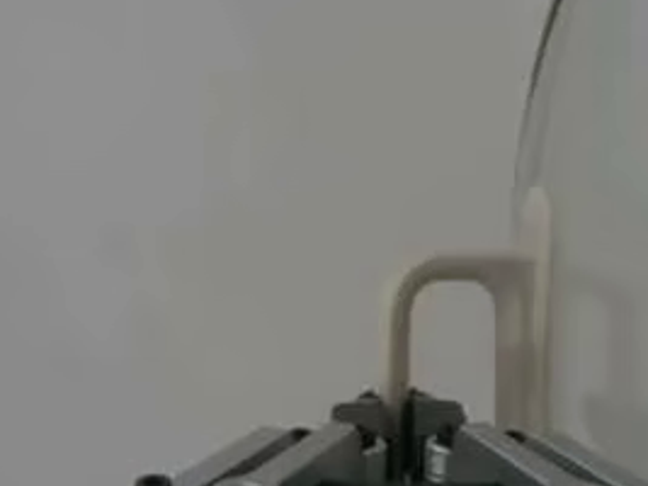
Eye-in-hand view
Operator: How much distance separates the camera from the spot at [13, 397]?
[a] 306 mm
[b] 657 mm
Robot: [b]
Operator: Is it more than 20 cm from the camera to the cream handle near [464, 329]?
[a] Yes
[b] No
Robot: [a]
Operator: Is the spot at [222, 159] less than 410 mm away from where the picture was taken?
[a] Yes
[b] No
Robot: [b]
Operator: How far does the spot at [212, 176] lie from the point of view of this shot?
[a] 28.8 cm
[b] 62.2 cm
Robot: [b]
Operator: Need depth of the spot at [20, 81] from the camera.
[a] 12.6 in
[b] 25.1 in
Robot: [b]
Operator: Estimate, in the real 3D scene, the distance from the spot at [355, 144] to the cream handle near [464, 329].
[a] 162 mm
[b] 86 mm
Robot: [a]
